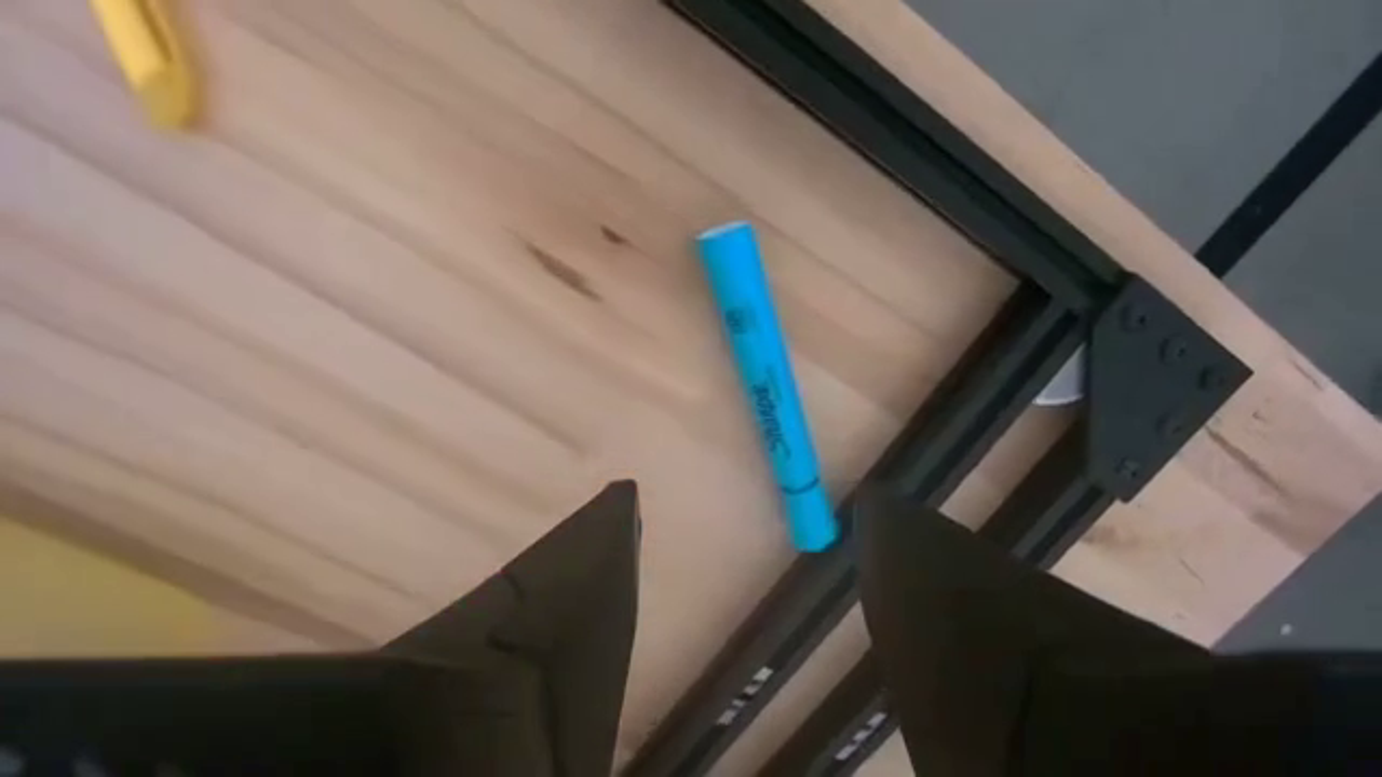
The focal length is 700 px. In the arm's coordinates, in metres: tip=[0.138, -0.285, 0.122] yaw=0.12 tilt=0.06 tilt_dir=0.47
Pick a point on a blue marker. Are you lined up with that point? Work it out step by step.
Blue marker: pixel (730, 260)
Spot straight below the gripper: (692, 318)
Gap right in the image ≈ 0.010 m
Gap up in the image ≈ 0.021 m
Image right, in the arm's axes = (cos(yaw), sin(yaw)) = (cos(0.12), sin(0.12)) = (0.993, 0.120)
Image up, in the arm's axes = (-sin(yaw), cos(yaw)) = (-0.120, 0.993)
Move = gap right × image right + gap up × image up = 0.010 × (0.993, 0.120) + 0.021 × (-0.120, 0.993) = (0.007, 0.022) m
New position = tip + move = (0.138, -0.285) + (0.007, 0.022) = (0.145, -0.263) m
Distance to move = √(0.007² + 0.022²) = 0.023 m
Lined up (within 0.02 m)? 0.023 ≥ 0.02, so no
